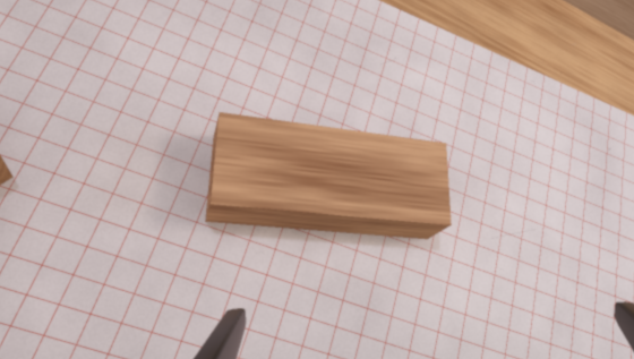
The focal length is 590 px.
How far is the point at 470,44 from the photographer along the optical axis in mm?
286

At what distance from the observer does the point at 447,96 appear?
27.2 cm

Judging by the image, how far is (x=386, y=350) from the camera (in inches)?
8.87

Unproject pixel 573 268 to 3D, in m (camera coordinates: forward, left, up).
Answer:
(0.258, -0.116, -0.040)

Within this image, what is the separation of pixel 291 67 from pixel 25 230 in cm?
11.8

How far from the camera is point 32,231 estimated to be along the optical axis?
0.210 m

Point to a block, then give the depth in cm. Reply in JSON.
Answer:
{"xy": [326, 179], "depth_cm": 21.8}

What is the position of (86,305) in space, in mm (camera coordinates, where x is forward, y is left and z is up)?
(206, 76, -42)

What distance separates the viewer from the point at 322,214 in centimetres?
21.4

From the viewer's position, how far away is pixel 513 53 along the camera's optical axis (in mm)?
293

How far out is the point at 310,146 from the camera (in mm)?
221

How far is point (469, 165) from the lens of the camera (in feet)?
0.861
